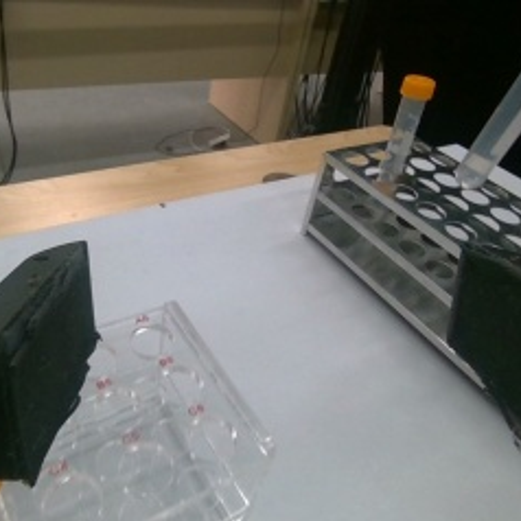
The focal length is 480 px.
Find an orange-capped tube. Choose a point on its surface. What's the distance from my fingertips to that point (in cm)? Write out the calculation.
Where the fingertips would meet: at (264, 270), depth: about 11.2 cm
Orange-capped tube: at (419, 86), depth: about 32.6 cm
Ahead = object depth - fingertip depth = 32.6 - 11.2 = 21.4 cm
Right of the fingertips: about 12.6 cm
Down from the fingertips: about -12.3 cm
Total distance = sqrt(ahead^2 + right^2 + down^2) = sqrt(21.4^2 + 12.6^2 + (-12.3)^2) = 27.7 cm
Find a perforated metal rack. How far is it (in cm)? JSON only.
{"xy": [395, 226], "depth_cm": 32.5}
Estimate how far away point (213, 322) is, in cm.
30.0
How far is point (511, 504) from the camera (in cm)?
23.2
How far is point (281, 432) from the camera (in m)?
0.247
